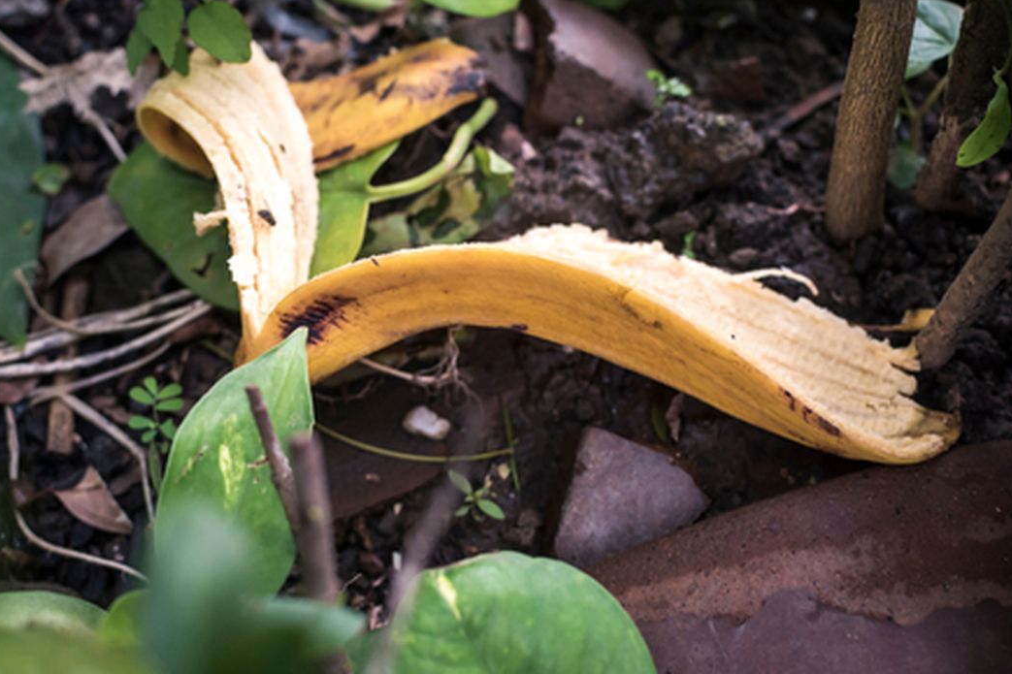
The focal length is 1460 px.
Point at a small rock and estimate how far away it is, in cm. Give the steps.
Pixel: (621, 498)
Edges: (556, 529), (685, 471)
Apparent size = √((685 - 556)² + (529 - 471)²) = 141 px
True size ≈ 3.1 cm
Depth = focal length · true size / apparent size = 1460 · 3.1 / 141 = 32.1 cm
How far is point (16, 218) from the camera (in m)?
0.385
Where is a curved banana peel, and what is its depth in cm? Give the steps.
Pixel: (633, 331)
Edges: (295, 290), (953, 418)
Apparent size = √((953 - 295)² + (418 - 290)²) = 670 px
True size ≈ 14.2 cm
Depth = focal length · true size / apparent size = 1460 · 14.2 / 670 = 30.9 cm
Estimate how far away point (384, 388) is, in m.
0.351
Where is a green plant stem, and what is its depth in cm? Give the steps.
Pixel: (411, 456)
Edges: (316, 428), (511, 453)
Apparent size = √((511 - 316)² + (453 - 428)²) = 197 px
True size ≈ 4.6 cm
Depth = focal length · true size / apparent size = 1460 · 4.6 / 197 = 34.1 cm
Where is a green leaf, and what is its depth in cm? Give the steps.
Pixel: (238, 457)
Edges: (173, 668), (291, 334)
Apparent size = √((291 - 173)² + (668 - 334)²) = 354 px
True size ≈ 6.8 cm
Depth = focal length · true size / apparent size = 1460 · 6.8 / 354 = 28.0 cm
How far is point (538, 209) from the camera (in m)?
0.358
